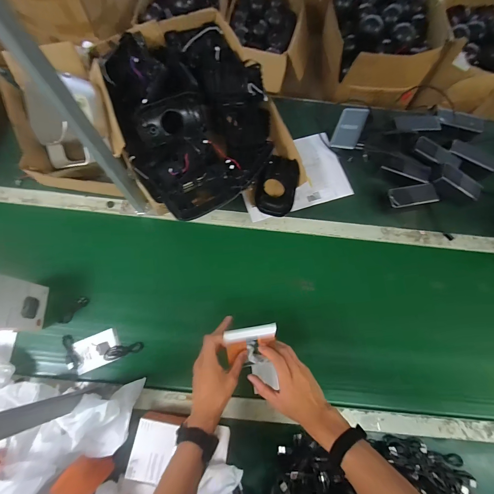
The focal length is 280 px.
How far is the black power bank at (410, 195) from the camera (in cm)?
74.1
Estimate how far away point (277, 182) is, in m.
0.685
